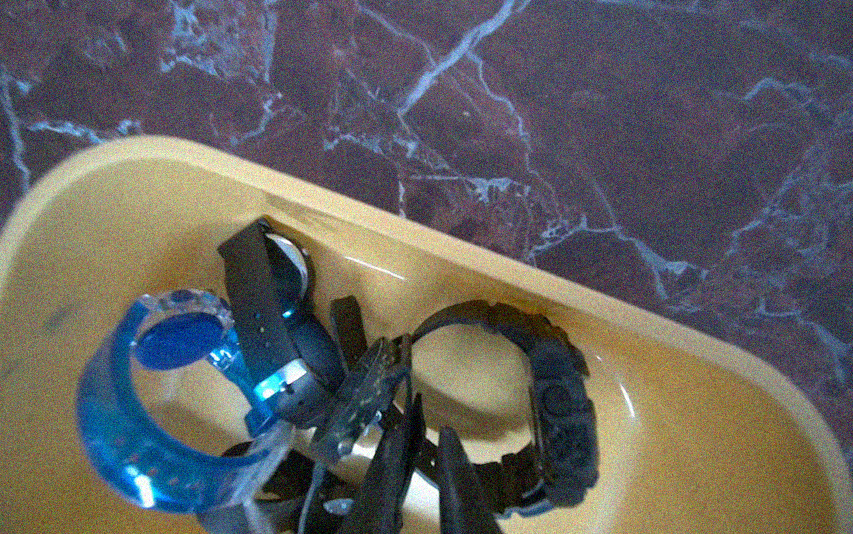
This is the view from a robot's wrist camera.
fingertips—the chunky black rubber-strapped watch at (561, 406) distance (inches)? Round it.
2
